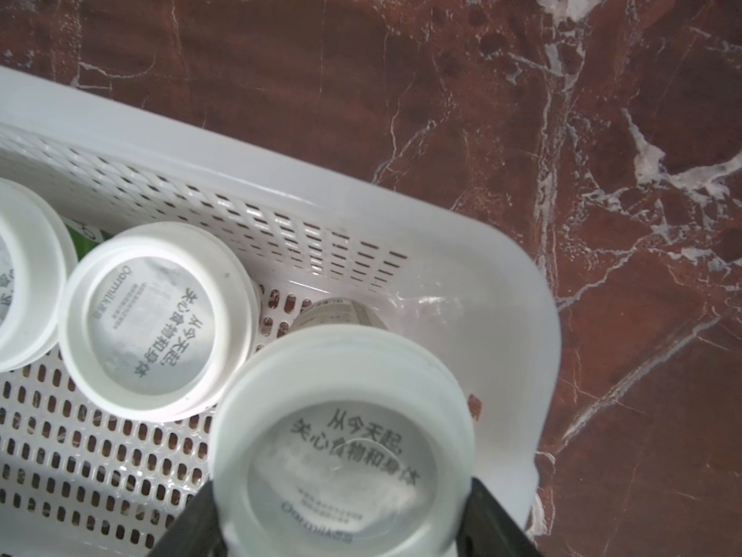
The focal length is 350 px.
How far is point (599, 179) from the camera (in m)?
0.205
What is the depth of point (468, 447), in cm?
8.4
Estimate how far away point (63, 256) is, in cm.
13.6
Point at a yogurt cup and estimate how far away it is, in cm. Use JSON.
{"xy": [157, 315], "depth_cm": 13.6}
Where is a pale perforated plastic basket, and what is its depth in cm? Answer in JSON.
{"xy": [18, 494], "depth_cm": 21.9}
